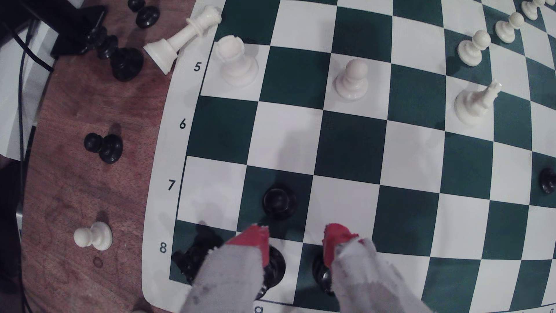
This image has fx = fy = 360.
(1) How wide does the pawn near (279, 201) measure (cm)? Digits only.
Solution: 1.8
